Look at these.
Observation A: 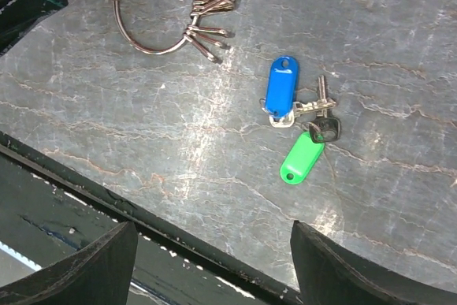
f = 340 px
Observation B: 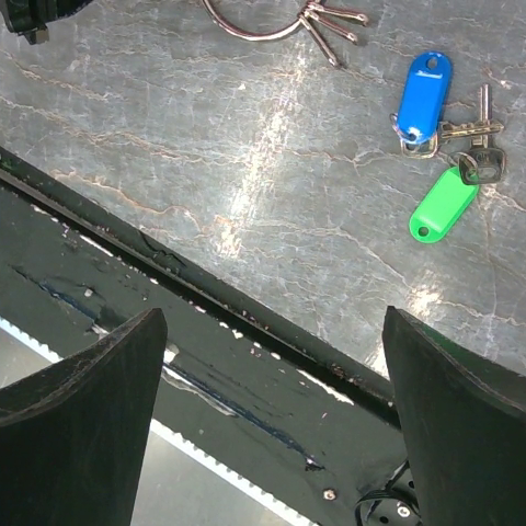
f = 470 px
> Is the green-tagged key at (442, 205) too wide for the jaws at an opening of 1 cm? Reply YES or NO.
YES
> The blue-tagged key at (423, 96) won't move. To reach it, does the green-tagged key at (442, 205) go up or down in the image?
up
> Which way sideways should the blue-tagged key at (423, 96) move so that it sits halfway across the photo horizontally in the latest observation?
left
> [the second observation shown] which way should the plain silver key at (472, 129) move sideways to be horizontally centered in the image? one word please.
left
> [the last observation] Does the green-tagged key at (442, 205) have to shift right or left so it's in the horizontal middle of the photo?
left
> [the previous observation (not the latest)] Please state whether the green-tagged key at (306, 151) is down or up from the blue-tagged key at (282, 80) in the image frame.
down
